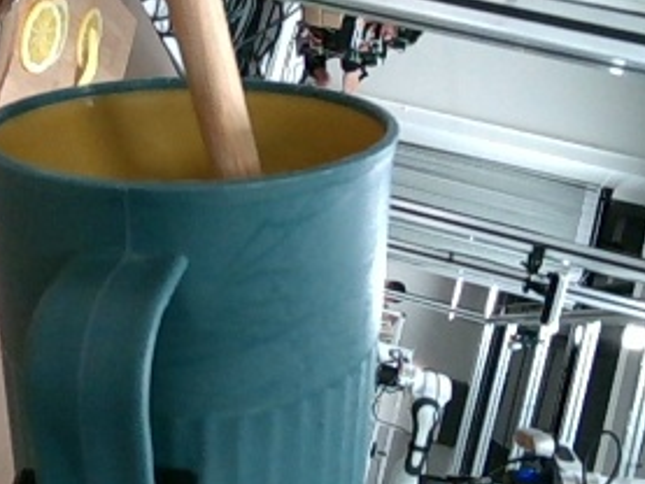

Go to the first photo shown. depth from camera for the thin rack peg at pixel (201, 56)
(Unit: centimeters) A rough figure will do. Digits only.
15

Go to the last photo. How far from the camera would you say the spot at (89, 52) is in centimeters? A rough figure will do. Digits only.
80

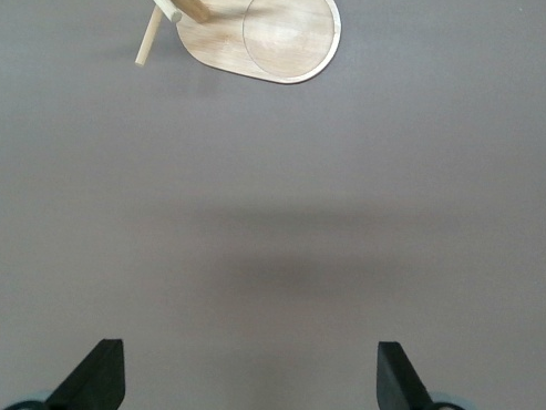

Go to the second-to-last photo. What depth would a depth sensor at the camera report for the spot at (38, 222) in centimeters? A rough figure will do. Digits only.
13

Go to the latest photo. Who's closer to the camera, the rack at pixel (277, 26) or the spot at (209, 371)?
rack at pixel (277, 26)

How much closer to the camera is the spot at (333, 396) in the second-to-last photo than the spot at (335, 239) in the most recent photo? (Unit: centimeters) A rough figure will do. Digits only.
45

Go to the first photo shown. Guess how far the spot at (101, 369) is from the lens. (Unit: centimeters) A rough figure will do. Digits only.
12

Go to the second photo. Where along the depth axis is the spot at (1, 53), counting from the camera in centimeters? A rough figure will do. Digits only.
60

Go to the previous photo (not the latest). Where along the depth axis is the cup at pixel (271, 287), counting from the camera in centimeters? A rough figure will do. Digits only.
14

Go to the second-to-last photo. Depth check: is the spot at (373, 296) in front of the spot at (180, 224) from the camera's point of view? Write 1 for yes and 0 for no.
0

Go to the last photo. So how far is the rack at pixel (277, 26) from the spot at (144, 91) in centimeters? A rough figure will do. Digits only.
20

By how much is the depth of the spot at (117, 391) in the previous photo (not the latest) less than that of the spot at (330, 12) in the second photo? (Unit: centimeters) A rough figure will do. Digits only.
42

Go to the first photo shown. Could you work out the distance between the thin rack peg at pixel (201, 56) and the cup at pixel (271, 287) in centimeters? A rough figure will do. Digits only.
4

